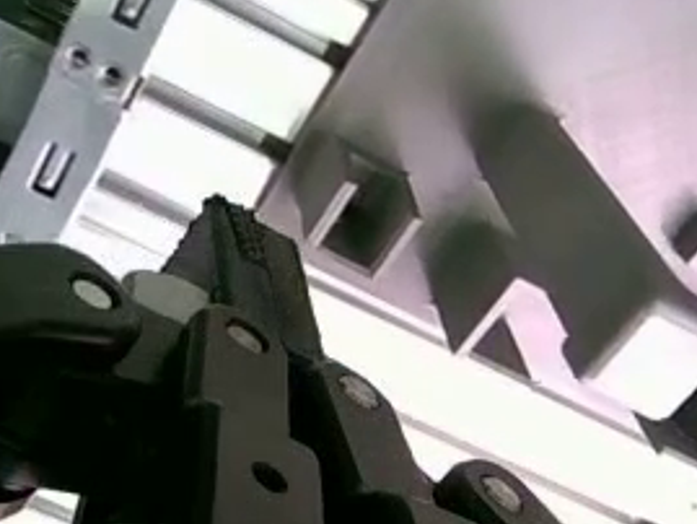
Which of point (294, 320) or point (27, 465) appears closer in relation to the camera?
point (27, 465)

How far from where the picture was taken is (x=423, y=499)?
11.6 cm

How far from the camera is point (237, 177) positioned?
15.08 inches

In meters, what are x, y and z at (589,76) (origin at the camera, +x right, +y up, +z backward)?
(0.080, 0.063, -0.375)

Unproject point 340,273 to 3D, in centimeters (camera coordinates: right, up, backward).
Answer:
(-0.4, -0.5, -39.7)

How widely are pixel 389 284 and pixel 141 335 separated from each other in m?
0.29

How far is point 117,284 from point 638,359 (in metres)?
0.17

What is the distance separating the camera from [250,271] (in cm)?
14.9

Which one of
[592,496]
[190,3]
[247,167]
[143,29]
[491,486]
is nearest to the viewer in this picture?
[491,486]

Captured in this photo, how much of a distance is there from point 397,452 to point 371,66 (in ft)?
0.85

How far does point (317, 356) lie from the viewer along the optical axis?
5.30 inches

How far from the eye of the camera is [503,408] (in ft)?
1.47

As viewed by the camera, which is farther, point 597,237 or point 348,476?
point 597,237

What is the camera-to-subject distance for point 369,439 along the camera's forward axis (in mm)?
121

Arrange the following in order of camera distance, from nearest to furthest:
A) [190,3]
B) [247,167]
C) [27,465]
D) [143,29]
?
[27,465] < [143,29] < [190,3] < [247,167]

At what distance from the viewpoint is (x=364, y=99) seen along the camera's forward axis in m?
0.37

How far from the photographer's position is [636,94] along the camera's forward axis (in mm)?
380

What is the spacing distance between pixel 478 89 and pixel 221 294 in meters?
0.25

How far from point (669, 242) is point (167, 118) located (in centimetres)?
19.3

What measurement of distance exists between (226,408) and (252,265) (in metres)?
0.05

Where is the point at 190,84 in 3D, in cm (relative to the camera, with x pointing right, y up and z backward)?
(-5.6, 6.3, -36.5)

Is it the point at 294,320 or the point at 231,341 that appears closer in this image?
the point at 231,341

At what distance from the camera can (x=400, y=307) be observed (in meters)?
0.41
